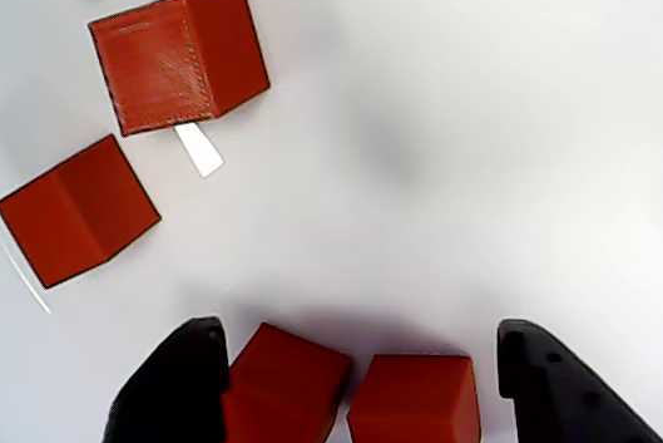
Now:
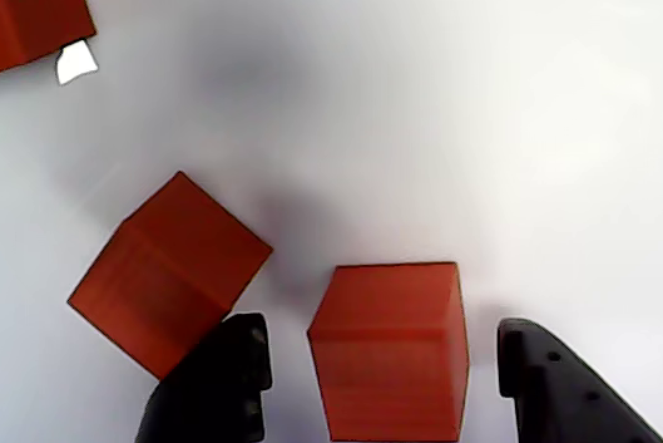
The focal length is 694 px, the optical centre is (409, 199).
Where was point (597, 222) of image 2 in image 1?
[557, 306]
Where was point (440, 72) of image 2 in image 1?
[416, 220]
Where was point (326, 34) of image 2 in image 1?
[331, 205]
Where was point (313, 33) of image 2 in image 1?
[323, 205]
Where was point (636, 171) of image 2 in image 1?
[577, 265]
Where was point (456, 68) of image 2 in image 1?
[427, 216]
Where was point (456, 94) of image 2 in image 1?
[431, 234]
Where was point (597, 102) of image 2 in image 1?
[534, 221]
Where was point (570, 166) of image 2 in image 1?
[526, 270]
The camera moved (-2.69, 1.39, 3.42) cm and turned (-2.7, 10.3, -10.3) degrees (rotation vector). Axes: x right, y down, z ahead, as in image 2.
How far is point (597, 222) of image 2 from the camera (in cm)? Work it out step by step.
In image 1: (557, 306)
Lens distortion: small
Without the rotation = (557, 306) rotated by (2.7, -10.3, 10.3) degrees = (412, 284)
Shift in x = 412 - 597 = -185 px
Pixels from centre = 412 - 409 = 3 px
Depth = (focal length × move right - pixels from centre × move ahead) / shift = (694 × (-2.69) - 3 × 3.42) / (-185) = (-1866.86 - 10.26) / (-185) = -1877.12 / (-185) = 10.1 cm
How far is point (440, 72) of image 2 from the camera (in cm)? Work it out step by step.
In image 1: (416, 220)
Lens distortion: small
Without the rotation = (416, 220) rotated by (2.7, -10.3, 10.3) degrees = (290, 177)
Shift in x = 290 - 440 = -150 px
Pixels from centre = 290 - 409 = -119 px
Depth = (focal length × move right - pixels from centre × move ahead) / shift = (694 × (-2.69) - (-119) × 3.42) / (-150) = (-1866.86 - (-406.98)) / (-150) = -1459.88 / (-150) = 9.7 cm
